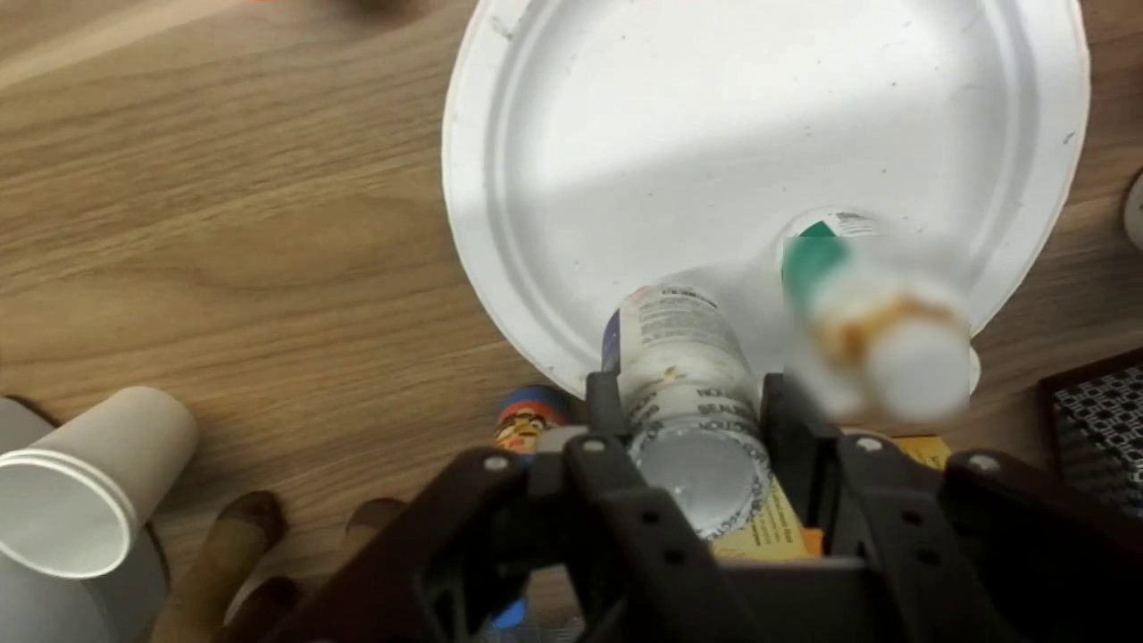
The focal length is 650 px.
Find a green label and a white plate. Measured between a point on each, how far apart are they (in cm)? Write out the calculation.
Green label: at (815, 248), depth ≈ 22.6 cm
White plate: at (664, 121), depth ≈ 24.3 cm
Offset in the image plane ≈ 7.0 cm
Depth offset = 24.3 - 22.6 = 1.7 cm
Straight-line distance = sqrt(offset in the image plane^2 + depth offset^2) = sqrt(7.0^2 + 1.7^2) = 7.2 cm
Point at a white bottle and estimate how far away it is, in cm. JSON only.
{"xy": [688, 385], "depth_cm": 16.4}
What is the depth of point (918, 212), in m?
0.251
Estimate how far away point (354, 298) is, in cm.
28.2
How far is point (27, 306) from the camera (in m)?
0.293
